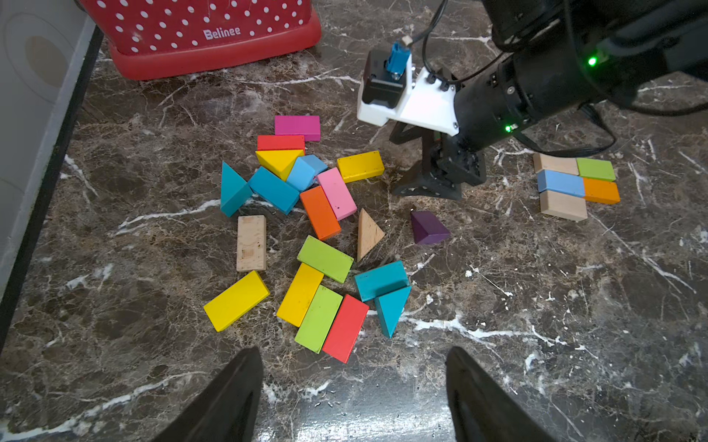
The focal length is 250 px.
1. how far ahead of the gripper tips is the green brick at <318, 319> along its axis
131 mm
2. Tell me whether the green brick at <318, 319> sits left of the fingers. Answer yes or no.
yes
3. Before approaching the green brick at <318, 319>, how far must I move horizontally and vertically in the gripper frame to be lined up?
left 35 mm and down 122 mm
